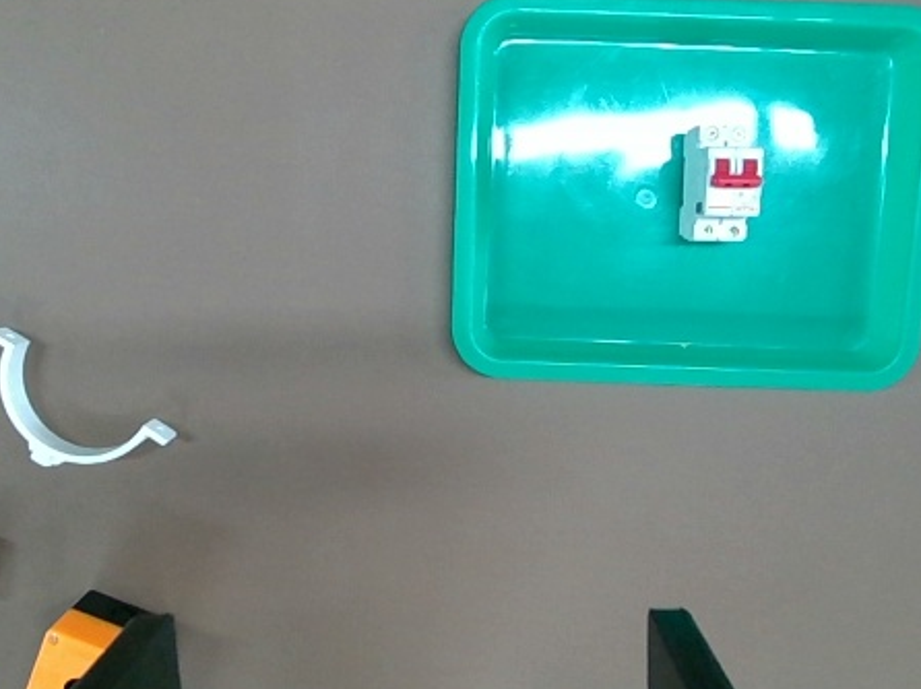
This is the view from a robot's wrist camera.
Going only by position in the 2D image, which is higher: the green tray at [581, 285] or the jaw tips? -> the green tray at [581, 285]
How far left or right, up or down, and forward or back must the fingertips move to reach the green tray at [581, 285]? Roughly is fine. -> 10 centimetres right; 5 centimetres up; 43 centimetres forward
